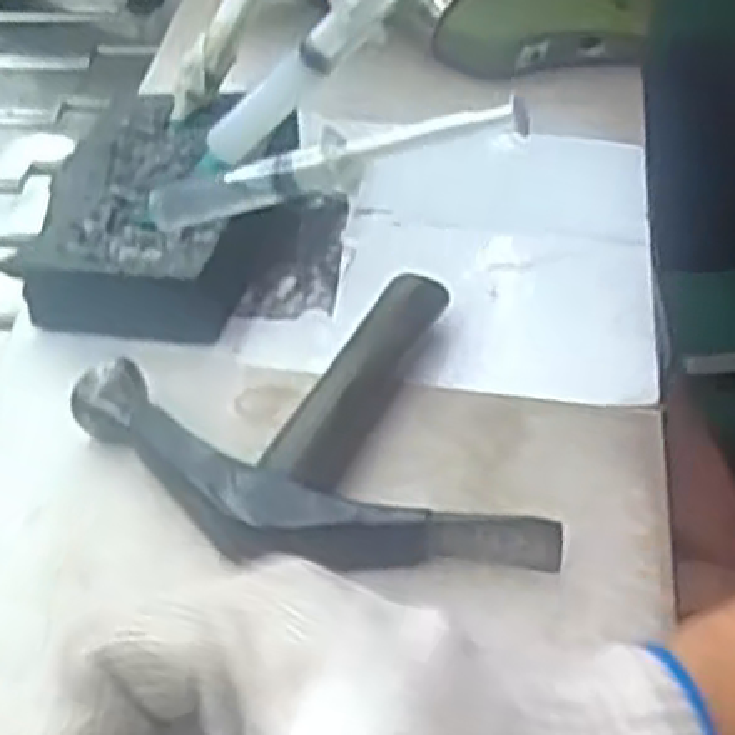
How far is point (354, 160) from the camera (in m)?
0.451
